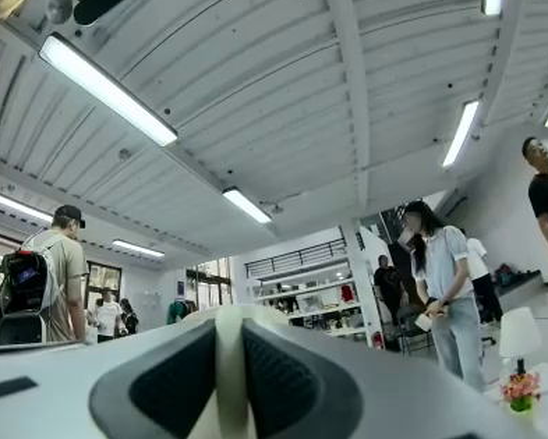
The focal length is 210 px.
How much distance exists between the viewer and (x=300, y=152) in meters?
2.718

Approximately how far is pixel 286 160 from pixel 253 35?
164.2cm

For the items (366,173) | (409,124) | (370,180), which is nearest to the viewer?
(409,124)

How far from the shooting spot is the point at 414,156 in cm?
326.7

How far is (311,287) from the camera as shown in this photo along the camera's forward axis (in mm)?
3894

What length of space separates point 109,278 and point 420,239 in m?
6.123

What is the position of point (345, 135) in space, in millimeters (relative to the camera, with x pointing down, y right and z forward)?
(-1042, 927, 2589)

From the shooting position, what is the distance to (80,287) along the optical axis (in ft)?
2.946

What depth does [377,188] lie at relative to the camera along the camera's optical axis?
13.218ft

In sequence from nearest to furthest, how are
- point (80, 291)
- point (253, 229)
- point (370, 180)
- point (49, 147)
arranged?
point (80, 291) < point (49, 147) < point (370, 180) < point (253, 229)

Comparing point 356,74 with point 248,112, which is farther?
point 248,112

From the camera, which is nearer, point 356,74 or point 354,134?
point 356,74

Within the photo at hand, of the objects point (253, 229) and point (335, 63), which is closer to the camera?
point (335, 63)

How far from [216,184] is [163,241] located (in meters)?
2.212

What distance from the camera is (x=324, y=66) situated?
1.700m

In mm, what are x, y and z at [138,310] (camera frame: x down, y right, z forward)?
(2470, -3462, 4545)

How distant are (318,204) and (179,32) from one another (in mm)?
3582

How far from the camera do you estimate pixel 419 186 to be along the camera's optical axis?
13.855 ft

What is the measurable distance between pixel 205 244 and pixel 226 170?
2739 millimetres

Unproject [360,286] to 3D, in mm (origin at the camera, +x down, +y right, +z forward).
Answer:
(1154, 1536, 3618)

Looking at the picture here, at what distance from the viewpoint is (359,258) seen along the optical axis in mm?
3885

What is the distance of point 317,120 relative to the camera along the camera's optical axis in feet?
7.497

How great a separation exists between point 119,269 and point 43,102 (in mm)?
4782
